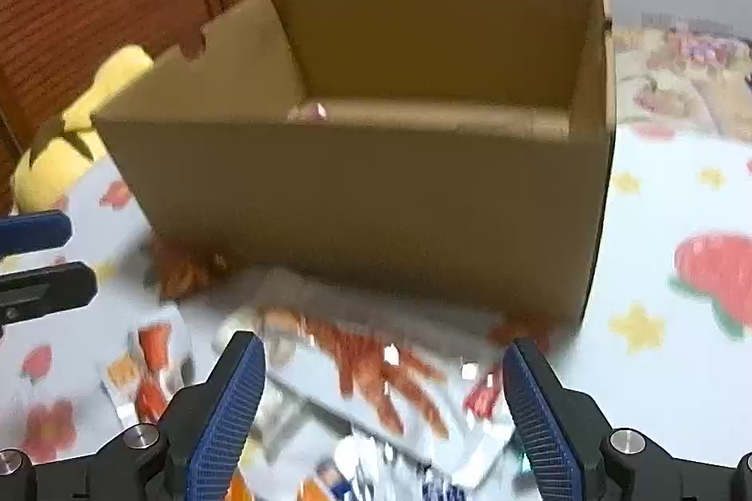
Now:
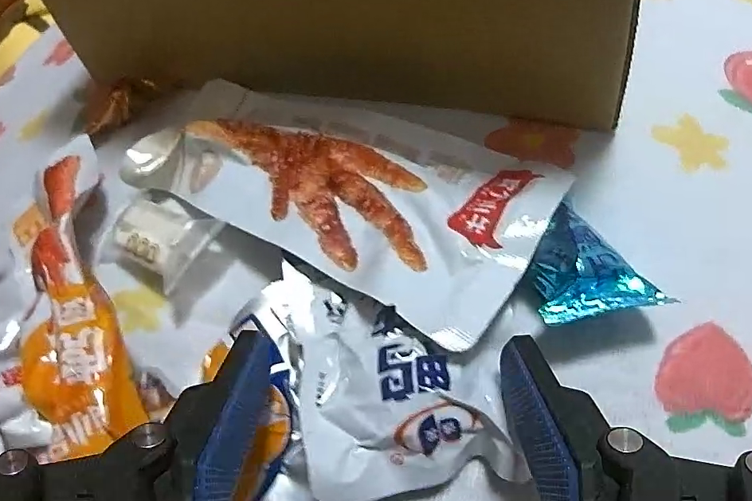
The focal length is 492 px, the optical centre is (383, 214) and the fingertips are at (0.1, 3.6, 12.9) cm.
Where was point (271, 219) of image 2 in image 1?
[340, 397]
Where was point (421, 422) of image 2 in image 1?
out of view
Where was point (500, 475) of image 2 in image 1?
out of view
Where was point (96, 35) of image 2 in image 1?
[171, 212]
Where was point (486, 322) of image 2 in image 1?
[487, 468]
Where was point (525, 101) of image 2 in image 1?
[514, 300]
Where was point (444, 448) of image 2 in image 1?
out of view
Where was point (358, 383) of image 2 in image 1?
out of view
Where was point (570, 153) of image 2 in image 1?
[547, 342]
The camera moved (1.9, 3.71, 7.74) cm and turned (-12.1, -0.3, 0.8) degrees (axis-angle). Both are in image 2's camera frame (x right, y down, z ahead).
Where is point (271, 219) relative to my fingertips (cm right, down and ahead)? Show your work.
Match in image 1: (340, 397)
Lens distortion: small
With the camera's turn undone = (340, 397) rotated by (12.1, 0.3, -0.8) degrees = (347, 286)
Parallax in x = 347 − 271 = 76 px
Pixels from centre = 347 − 383 = -36 px
Depth = (focal length × move right − pixels from centre × move ahead) ÷ parallax = (492 × 1.9 − (-36) × 7.74) ÷ 76 = (934.8 − (-278.64)) ÷ 76 = 1213.44 ÷ 76 = 16.0 cm
Right of the camera = (x − centre x) × depth ÷ focal length = (271 − 383) × 16.0 ÷ 492 = -3.6 cm
Down from the camera = (y − centre y) × depth ÷ focal length = (219 − 214) × 16.0 ÷ 492 = 0.2 cm
From the fingertips = (right, down, depth) − fingertips = (-3.6, 0.2, 16.0) − (0.1, 3.6, 12.9) = (-3.7, -3.4, 3.1) cm
Between the fingers? no
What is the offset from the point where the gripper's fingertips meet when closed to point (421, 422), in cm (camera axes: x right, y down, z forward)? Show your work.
Match in image 1: out of view, so can't triangulate
Depth ≈ 11.0 cm
Right of the camera ≈ 0.9 cm
Down from the camera ≈ 5.0 cm
From the fingertips = (right, down, depth) − fingertips = (0.9, 5.0, 11.0) − (0.1, 3.6, 12.9) = (0.8, 1.4, -1.9) cm
Between the fingers? yes
